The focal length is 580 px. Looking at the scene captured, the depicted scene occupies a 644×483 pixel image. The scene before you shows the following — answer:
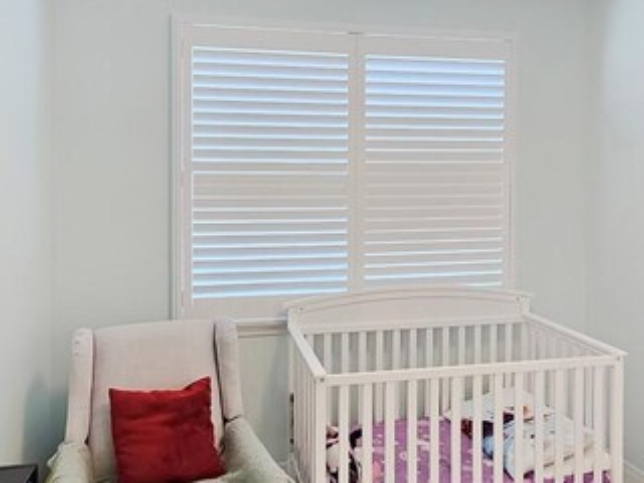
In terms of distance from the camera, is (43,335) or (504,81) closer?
(43,335)

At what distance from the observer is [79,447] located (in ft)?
7.35

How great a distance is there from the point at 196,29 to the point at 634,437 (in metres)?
2.95

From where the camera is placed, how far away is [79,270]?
8.98 feet

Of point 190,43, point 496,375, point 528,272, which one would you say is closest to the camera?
point 496,375

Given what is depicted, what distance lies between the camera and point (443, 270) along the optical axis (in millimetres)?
3104

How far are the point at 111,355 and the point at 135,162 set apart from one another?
0.91m

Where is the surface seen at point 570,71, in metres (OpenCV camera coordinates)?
(1.38, -0.95, 3.20)

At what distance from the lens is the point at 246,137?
2801 mm

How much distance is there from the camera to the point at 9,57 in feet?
6.61

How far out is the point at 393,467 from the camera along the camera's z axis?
2.21 m

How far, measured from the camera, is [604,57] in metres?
3.07

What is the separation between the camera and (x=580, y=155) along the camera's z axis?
3.24 metres

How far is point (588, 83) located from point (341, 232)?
5.38 feet

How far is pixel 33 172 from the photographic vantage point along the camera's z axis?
234 cm

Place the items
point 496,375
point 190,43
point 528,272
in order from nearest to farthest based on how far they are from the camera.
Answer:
point 496,375, point 190,43, point 528,272

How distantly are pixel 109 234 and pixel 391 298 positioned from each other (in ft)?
4.60

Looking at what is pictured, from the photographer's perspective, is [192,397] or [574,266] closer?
[192,397]

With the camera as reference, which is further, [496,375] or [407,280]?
[407,280]

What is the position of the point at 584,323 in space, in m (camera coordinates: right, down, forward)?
(1.47, 0.45, 3.28)

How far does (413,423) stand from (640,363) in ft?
4.57

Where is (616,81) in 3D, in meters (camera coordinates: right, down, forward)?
(1.53, -0.83, 2.99)

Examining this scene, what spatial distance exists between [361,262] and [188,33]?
140 centimetres
